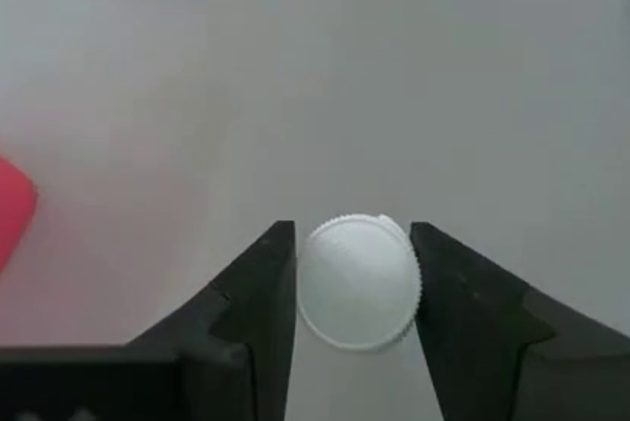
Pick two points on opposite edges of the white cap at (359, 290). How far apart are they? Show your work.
Real size ≈ 2.5 cm
Edge pixels: (359, 215), (359, 351)
Apparent size = 351 - 215 = 136 px
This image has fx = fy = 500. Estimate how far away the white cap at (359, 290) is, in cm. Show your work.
Distance from the camera = focal length * real size / apparent size = 500 * 2.5 / 136 = 9.2 cm
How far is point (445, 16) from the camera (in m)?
0.236
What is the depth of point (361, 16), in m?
0.247
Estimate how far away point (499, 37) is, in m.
0.225
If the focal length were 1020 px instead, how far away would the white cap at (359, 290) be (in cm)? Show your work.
Distance from the camera = focal length * real size / apparent size = 1020 * 2.5 / 136 = 18.8 cm
